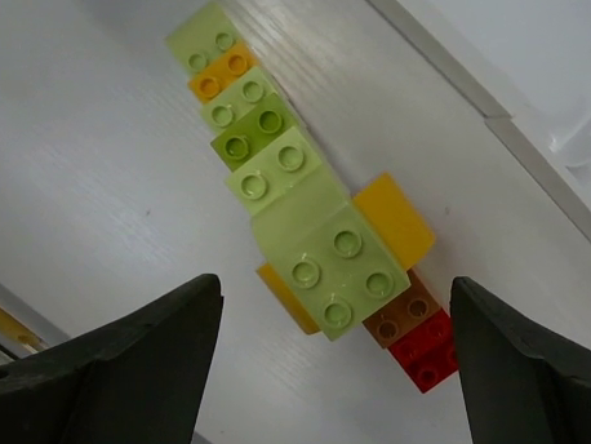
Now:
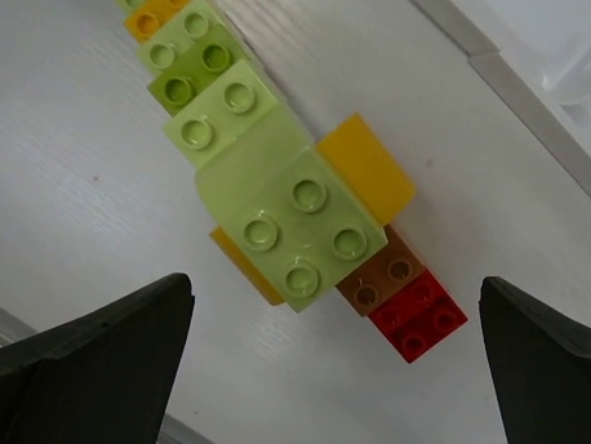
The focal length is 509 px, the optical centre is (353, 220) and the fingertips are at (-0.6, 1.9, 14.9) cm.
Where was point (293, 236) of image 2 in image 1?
[332, 277]
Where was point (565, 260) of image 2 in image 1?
[571, 304]
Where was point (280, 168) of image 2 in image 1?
[323, 219]
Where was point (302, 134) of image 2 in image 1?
[342, 191]
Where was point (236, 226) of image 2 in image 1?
[285, 266]
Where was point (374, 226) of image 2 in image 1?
[400, 271]
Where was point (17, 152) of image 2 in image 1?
[80, 187]
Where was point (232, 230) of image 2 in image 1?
[282, 269]
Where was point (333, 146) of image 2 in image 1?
[366, 201]
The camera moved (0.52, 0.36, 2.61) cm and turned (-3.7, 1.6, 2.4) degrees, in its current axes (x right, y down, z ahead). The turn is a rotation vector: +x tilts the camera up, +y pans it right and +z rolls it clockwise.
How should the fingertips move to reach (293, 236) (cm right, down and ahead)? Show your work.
Match in image 1: (332, 277)
Lens distortion: small
Without the rotation = (332, 277) rotated by (3.7, -1.6, -2.4) degrees = (320, 245)
Shift in x = 320 - 293 = 27 px
Pixels from centre = 320 - 353 = -33 px
Depth = (focal length * move right - pixels from centre * move ahead) / shift = (509 * 0.52 - (-33) * 2.61) / 27 = (264.68 - (-86.13)) / 27 = 350.81 / 27 = 13.0 cm
Right of the camera = (x - centre x) * depth / focal length = (293 - 353) * 13.0 / 509 = -1.5 cm
Down from the camera = (y - centre y) * depth / focal length = (236 - 220) * 13.0 / 509 = 0.4 cm
Offset = (right, down, depth) - fingertips = (-1.5, 0.4, 13.0) - (-0.6, 1.9, 14.9) = (-0.9, -1.5, -1.9) cm
Between the fingers? no
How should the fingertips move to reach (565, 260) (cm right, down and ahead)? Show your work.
Match in image 1: (571, 304)
Lens distortion: small, but there's too little parallax to triangulate reliably
Estimated depth ≈ 27.1 cm
Right of the camera = (x - centre x) * depth / focal length = (565 - 353) * 27.1 / 509 = 11.3 cm
Down from the camera = (y - centre y) * depth / focal length = (260 - 220) * 27.1 / 509 = 2.1 cm
Offset = (right, down, depth) - fingertips = (11.3, 2.1, 27.1) - (-0.6, 1.9, 14.9) = (11.9, 0.2, 12.2) cm
Between the fingers? no
